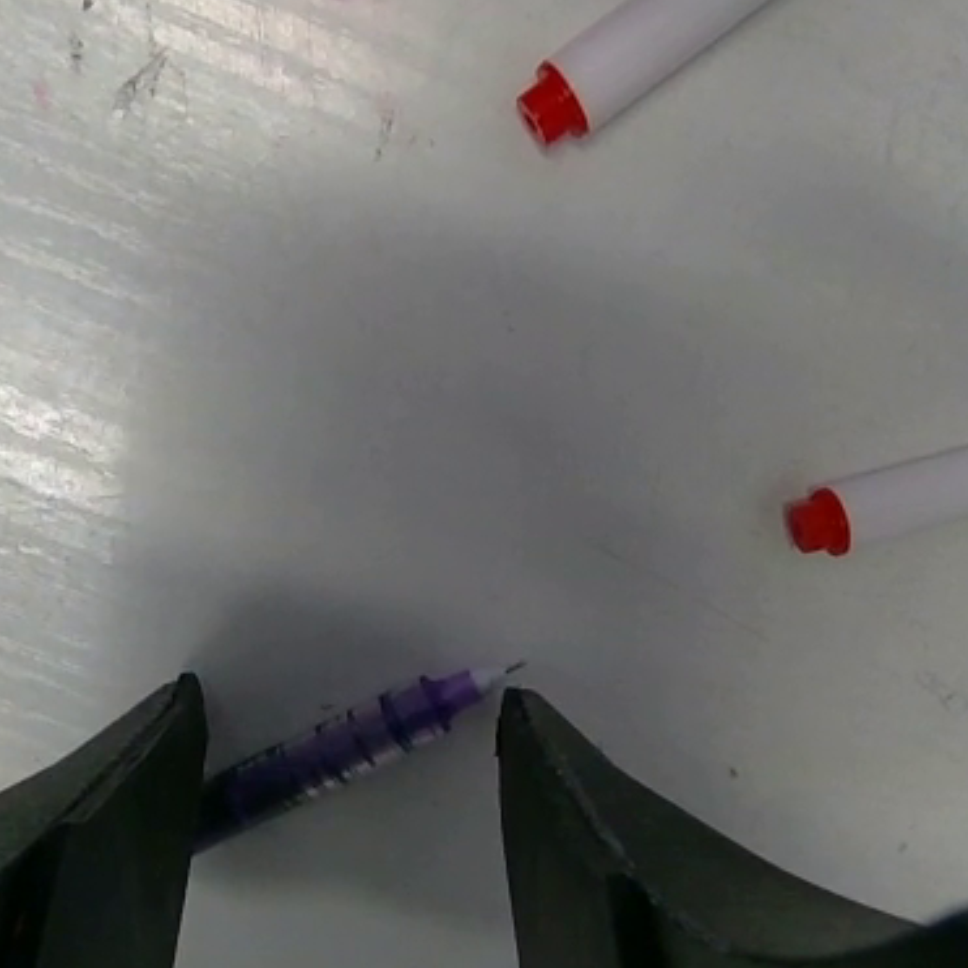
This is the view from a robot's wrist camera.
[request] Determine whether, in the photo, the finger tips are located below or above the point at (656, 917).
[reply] above
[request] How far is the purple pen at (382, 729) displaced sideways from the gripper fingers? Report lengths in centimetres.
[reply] 0.4 right
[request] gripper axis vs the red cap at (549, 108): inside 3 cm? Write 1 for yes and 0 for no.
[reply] 0
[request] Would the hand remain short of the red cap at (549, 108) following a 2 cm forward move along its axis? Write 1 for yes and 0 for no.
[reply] 1
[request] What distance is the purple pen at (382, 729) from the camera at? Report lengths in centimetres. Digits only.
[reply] 15.4
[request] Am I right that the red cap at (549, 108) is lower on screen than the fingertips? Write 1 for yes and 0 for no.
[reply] 0
